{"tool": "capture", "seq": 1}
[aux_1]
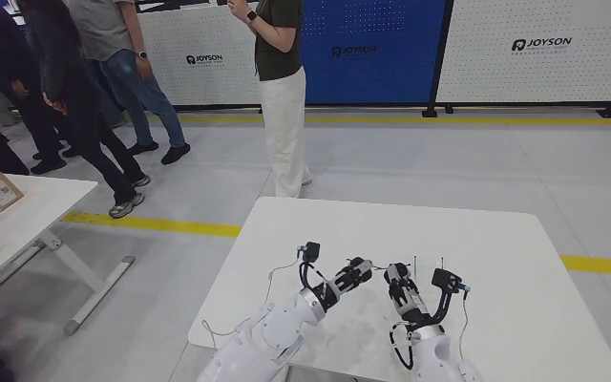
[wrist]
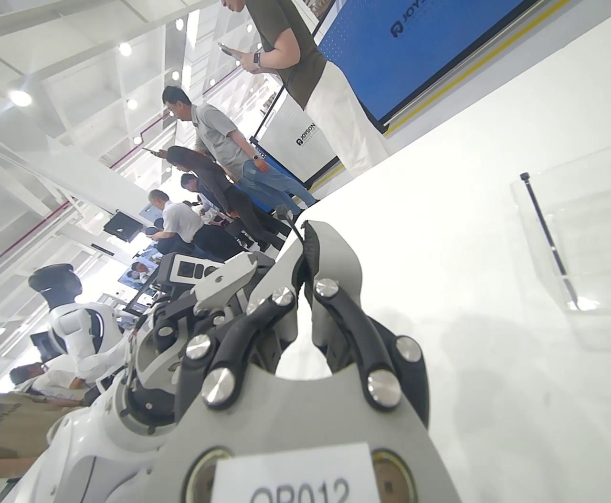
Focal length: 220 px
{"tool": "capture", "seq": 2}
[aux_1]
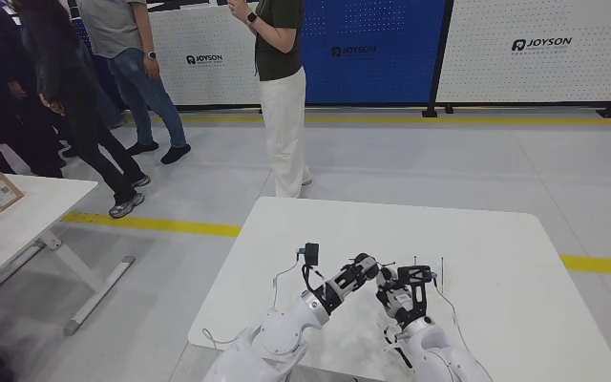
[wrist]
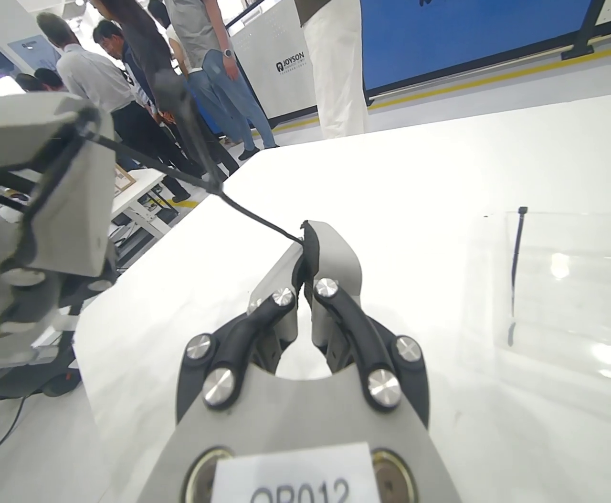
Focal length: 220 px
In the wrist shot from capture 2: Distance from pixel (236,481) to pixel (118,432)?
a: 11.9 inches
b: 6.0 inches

a

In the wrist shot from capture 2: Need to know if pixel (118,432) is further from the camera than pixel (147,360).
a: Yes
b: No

b

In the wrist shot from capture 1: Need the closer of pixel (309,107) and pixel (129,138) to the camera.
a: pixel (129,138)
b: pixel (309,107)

b

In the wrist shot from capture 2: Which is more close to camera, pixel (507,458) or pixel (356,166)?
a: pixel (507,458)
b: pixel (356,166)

a

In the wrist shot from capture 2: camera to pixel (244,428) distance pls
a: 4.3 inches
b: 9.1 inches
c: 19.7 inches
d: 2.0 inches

d

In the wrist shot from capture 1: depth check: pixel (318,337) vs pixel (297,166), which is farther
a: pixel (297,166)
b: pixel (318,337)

a

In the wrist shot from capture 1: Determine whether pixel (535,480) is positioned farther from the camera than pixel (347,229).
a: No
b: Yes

a

